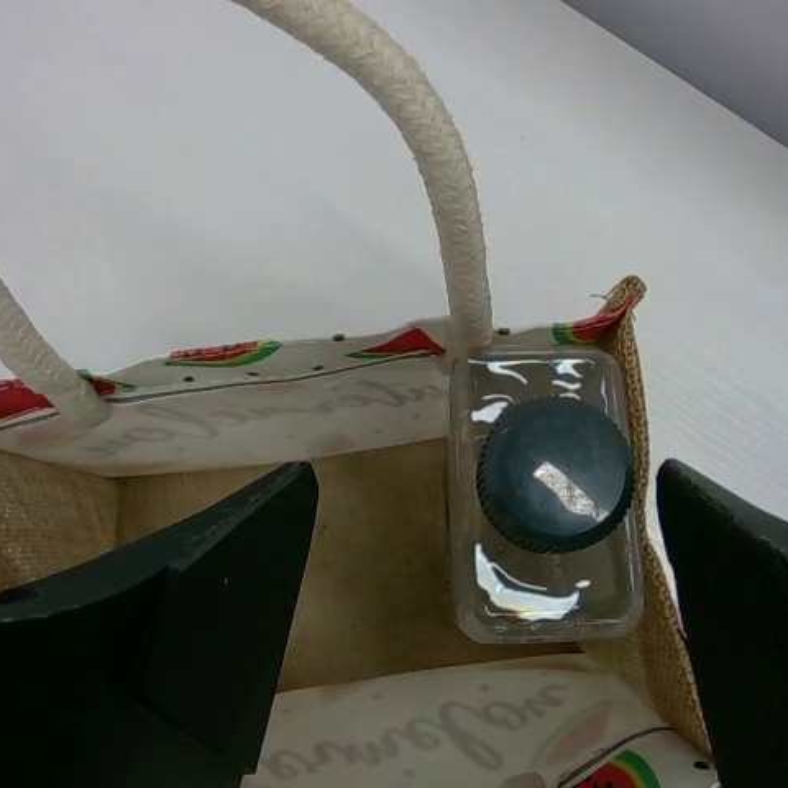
- What's the distance from my viewpoint to the handle near 437,156 (inches)? Round it.
- 5 in
